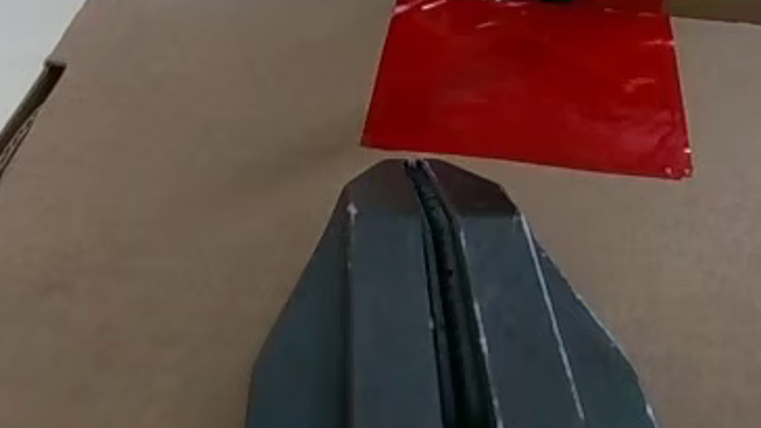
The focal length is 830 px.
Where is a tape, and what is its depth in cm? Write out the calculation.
Location: (532, 78)
Edge pixels: (383, 54), (678, 79)
Apparent size = sqrt((678 - 383)**2 + (79 - 54)**2) = 296 px
True size ~ 4.6 cm
Depth = focal length * true size / apparent size = 830 * 4.6 / 296 = 12.9 cm
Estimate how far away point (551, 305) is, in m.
0.068
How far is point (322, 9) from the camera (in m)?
0.141
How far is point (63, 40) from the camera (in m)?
0.139
